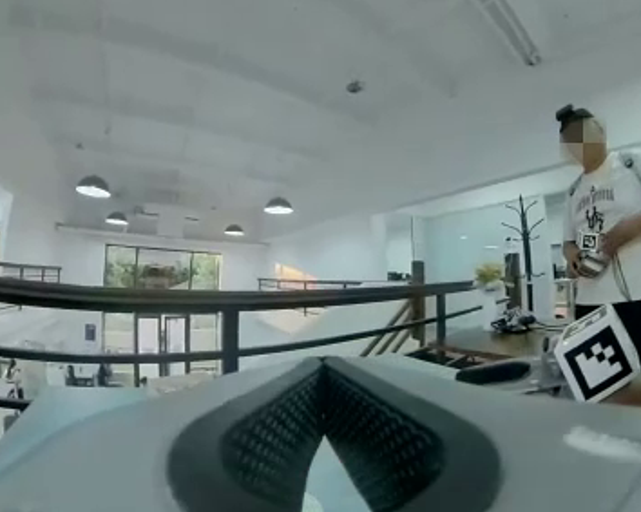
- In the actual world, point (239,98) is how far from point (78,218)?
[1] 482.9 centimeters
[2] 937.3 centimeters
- [1] 482.9 centimeters
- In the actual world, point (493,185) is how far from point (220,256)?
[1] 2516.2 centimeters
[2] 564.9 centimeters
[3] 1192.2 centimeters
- [2] 564.9 centimeters
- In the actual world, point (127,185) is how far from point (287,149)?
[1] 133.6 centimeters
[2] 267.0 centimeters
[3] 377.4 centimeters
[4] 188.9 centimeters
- [3] 377.4 centimeters
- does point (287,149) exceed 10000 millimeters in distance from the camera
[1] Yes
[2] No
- [2] No
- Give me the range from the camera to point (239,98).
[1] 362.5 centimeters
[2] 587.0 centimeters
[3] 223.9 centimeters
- [1] 362.5 centimeters
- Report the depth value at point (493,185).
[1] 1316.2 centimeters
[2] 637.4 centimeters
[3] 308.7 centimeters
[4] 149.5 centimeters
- [3] 308.7 centimeters
